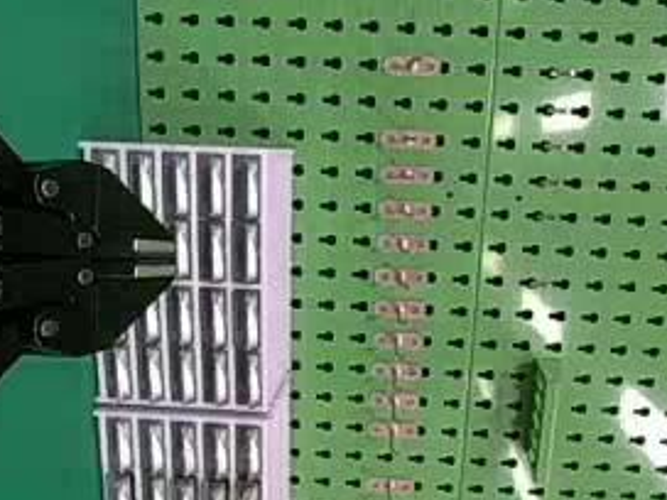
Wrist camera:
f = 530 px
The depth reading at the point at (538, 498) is 823 mm.
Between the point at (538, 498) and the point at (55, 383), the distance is 721 mm.
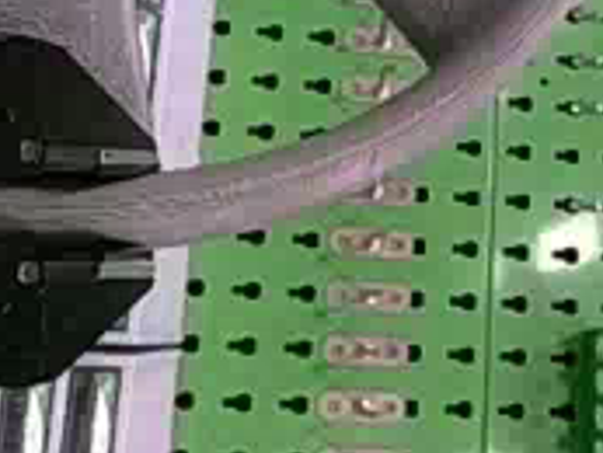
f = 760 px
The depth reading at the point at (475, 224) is 708 mm.
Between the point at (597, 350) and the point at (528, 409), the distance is 87 mm.
